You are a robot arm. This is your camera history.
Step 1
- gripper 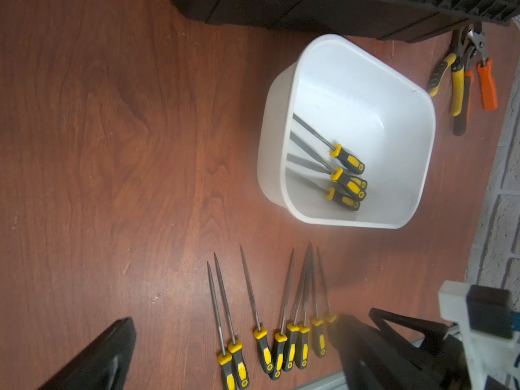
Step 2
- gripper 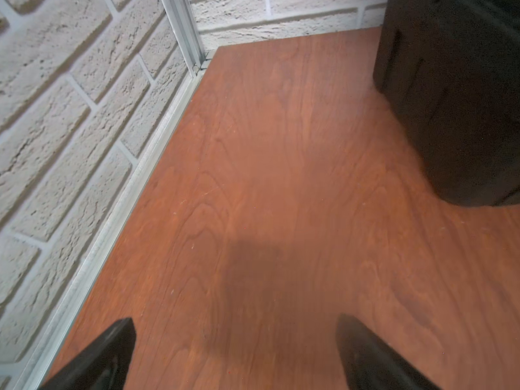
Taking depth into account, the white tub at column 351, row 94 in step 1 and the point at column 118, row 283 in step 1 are thirty-four centimetres apart.
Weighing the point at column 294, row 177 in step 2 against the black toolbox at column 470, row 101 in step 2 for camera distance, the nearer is the black toolbox at column 470, row 101 in step 2.
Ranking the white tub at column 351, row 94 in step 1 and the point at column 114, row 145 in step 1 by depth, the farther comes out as the white tub at column 351, row 94 in step 1.
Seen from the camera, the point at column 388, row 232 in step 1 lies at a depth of forty-two centimetres.
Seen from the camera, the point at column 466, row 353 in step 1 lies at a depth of twenty-three centimetres.
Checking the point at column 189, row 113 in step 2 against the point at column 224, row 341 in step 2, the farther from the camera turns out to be the point at column 189, row 113 in step 2.
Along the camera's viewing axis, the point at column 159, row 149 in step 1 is twenty centimetres out.
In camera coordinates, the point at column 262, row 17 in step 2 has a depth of forty centimetres.
